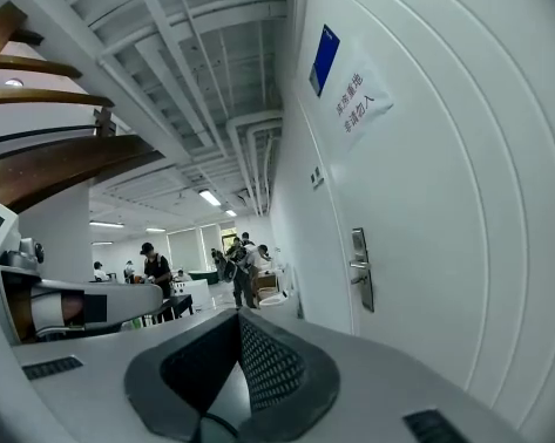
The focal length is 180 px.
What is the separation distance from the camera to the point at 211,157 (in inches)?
80.35

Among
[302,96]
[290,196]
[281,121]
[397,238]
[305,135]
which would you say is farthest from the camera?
[290,196]

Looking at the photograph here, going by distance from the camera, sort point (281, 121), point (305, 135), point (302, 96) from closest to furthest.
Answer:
point (302, 96)
point (305, 135)
point (281, 121)

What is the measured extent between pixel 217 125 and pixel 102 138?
124.2 cm

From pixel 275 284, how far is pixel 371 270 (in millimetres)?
3526

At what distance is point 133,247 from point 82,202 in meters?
2.06

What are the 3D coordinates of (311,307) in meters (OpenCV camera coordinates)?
(0.410, 0.969, 1.928)

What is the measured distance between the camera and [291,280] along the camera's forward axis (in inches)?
115.12

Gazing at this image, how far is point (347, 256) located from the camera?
2.789 ft

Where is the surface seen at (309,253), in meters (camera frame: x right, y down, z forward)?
(0.302, 0.302, 1.680)

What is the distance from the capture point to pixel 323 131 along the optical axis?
2.580 ft

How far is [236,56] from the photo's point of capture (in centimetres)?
102.8

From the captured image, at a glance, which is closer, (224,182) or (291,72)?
(291,72)

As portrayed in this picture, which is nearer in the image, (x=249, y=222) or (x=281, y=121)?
(x=281, y=121)

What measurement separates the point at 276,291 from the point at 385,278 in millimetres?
3357

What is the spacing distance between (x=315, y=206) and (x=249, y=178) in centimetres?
188.9

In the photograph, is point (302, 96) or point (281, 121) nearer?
point (302, 96)

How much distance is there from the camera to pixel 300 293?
8.462 ft

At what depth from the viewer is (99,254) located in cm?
286.7

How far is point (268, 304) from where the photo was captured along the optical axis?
271.0 centimetres

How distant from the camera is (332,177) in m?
0.83

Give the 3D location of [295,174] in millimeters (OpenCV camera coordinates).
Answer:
(164, -423, 1579)

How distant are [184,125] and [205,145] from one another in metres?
0.36
